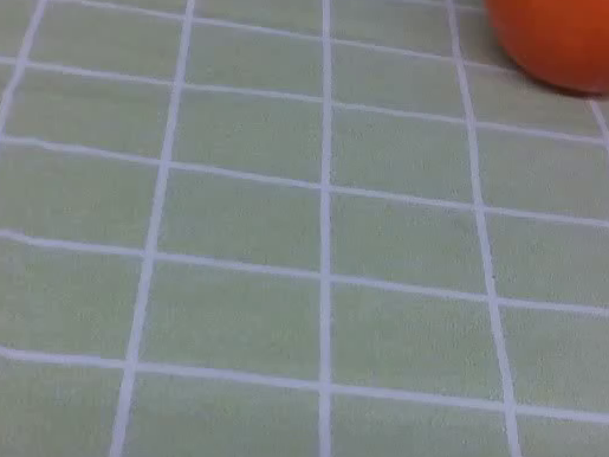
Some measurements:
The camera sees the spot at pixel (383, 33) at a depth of 38.1 cm.
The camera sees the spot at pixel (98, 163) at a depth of 30.2 cm.
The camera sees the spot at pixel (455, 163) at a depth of 33.1 cm.
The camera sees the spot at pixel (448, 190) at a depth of 32.1 cm.
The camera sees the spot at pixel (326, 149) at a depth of 32.6 cm.
